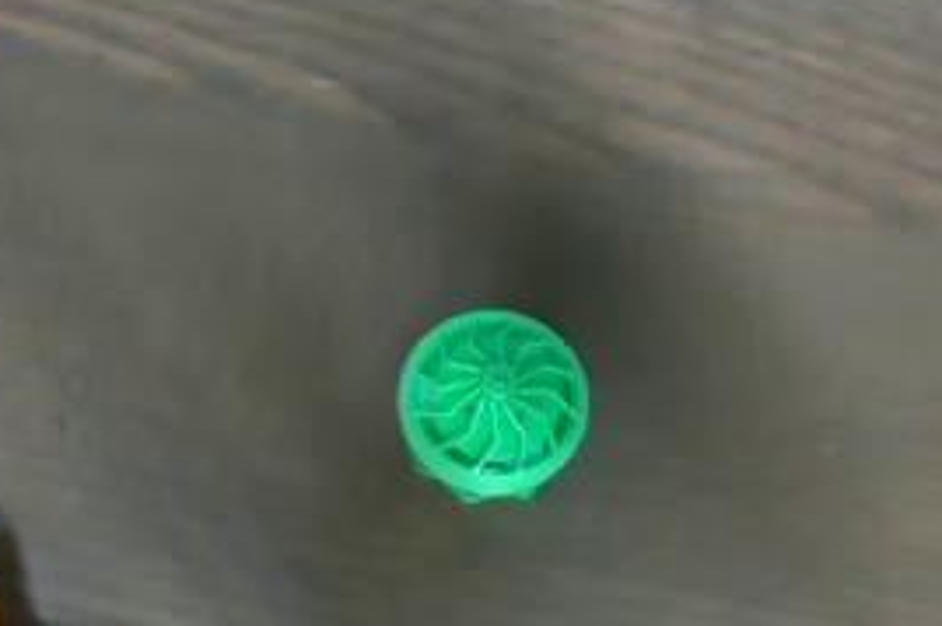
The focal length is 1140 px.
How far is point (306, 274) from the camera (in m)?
0.336
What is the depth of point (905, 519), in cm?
35.1
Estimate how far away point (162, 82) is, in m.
0.345
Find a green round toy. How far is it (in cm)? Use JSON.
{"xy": [492, 375], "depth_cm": 30.6}
